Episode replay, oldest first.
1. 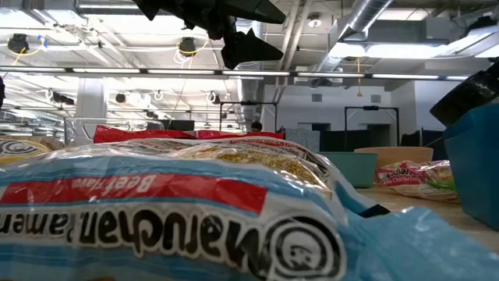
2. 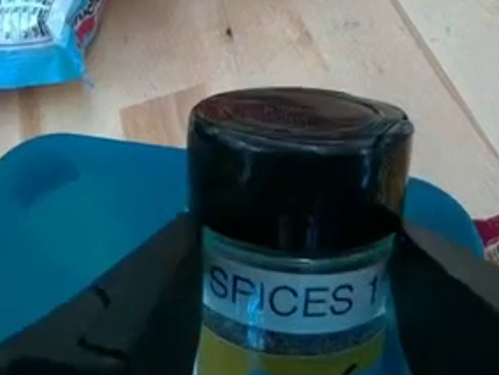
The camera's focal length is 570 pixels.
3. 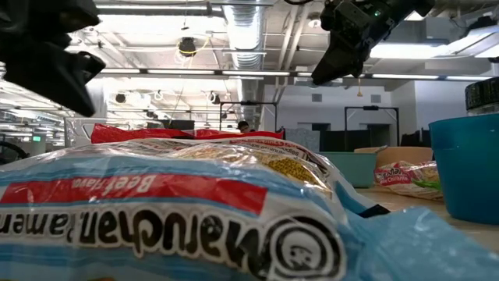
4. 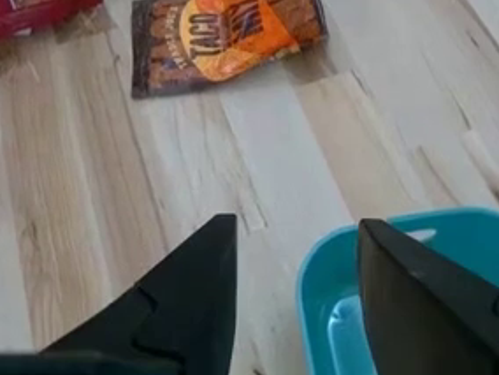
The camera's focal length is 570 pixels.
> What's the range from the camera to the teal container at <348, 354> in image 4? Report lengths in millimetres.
280 mm
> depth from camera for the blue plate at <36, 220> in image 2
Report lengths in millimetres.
216 mm
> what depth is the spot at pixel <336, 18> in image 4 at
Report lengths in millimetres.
365 mm
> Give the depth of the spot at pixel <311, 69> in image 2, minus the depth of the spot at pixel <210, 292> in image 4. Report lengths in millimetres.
168 mm
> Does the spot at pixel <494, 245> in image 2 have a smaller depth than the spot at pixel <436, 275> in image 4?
no
